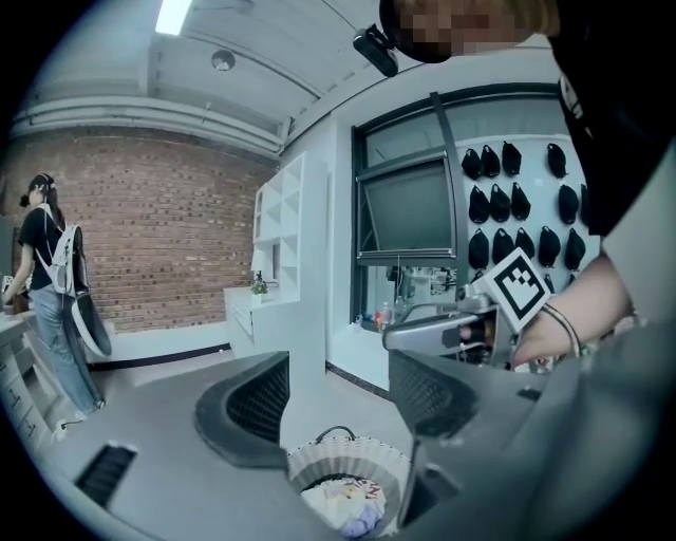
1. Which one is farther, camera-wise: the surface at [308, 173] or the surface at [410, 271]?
The surface at [410, 271]
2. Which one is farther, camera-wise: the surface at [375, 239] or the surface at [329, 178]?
The surface at [375, 239]
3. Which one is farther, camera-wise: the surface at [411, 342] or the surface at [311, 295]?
The surface at [311, 295]
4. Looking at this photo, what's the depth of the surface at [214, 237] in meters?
1.50m
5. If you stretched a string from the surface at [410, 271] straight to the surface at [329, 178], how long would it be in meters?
1.14m
